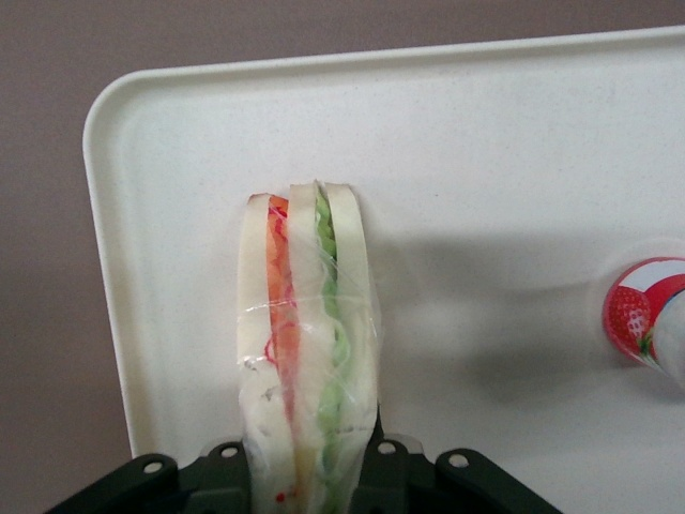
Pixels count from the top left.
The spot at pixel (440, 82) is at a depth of 18 cm.
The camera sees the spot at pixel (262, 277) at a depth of 14 cm.
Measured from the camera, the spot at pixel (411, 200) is 19 cm away.
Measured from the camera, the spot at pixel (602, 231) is 19 cm away.
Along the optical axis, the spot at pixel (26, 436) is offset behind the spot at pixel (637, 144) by 5 cm.
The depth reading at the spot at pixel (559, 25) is 17 cm.
